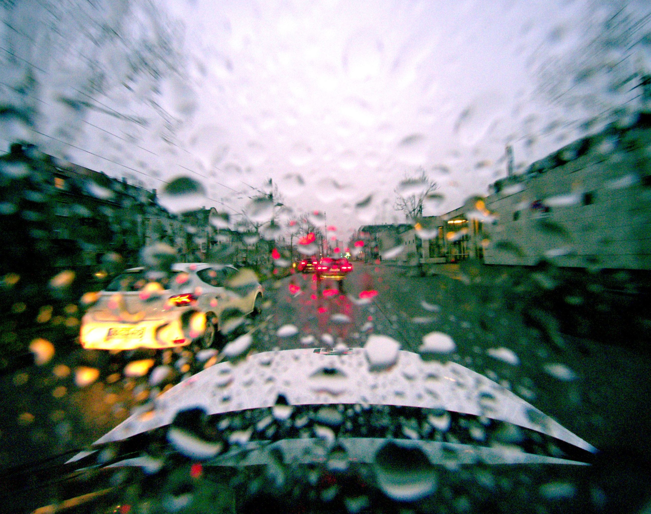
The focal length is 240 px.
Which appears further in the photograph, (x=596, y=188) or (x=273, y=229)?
(x=273, y=229)

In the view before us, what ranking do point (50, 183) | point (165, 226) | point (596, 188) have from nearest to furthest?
point (50, 183), point (596, 188), point (165, 226)

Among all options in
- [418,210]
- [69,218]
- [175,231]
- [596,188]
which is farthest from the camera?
[175,231]

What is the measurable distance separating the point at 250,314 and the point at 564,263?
16296mm

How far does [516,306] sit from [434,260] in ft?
76.7

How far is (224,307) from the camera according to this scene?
15.2 feet

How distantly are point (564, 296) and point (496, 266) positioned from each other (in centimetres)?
1433

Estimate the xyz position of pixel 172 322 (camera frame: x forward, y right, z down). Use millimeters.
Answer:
(3279, -2127, 886)

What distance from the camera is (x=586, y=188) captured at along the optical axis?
1167cm

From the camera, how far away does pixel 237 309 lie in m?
5.14

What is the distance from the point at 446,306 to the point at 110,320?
6849mm

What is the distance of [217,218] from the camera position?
75.1 meters

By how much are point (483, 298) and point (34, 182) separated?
36.6 feet

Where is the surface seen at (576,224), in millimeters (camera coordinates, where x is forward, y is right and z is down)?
(12364, 12514, -1573)

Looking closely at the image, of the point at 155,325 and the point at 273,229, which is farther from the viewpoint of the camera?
the point at 273,229

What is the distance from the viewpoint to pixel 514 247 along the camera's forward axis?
16.9 metres

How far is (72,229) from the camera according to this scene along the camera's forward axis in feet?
114

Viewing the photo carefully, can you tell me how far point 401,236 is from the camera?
48370 mm

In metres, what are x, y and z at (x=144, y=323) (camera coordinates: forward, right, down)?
(3.18, -2.42, 0.88)

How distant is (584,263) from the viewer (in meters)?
12.1

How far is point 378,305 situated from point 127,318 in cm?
604

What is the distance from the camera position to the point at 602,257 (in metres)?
11.2
